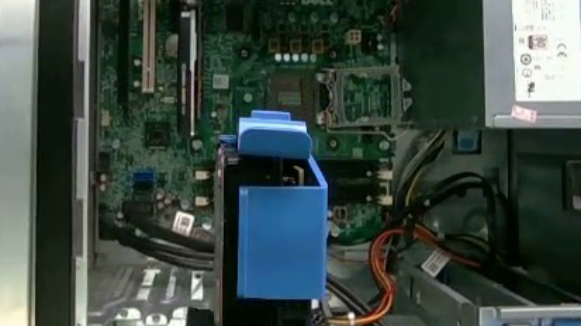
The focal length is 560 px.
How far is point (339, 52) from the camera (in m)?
0.467
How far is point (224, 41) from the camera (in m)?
0.464
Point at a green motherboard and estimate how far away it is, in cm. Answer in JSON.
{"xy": [297, 44], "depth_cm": 46.1}
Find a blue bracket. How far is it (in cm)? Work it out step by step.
Location: (280, 217)
Edge pixels: (239, 205), (327, 205)
Apparent size = 327 − 239 = 88 px
Actual size ≈ 1.9 cm
Distance from the camera = focal length × actual size / apparent size = 560 × 1.9 / 88 = 12.1 cm
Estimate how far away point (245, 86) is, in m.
0.462
